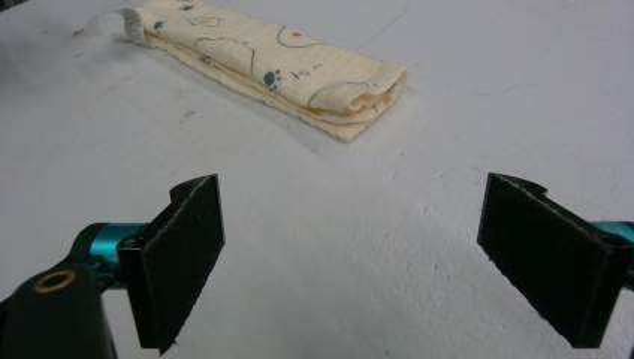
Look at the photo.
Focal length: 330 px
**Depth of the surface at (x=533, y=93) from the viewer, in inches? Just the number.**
9.0

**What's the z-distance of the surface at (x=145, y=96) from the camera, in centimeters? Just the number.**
27.1

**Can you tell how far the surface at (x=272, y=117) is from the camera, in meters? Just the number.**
0.238

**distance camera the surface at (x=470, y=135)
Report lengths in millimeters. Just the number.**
209

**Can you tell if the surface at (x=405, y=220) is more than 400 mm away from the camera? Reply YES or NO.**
NO

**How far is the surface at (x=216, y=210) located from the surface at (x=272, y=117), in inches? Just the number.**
5.9

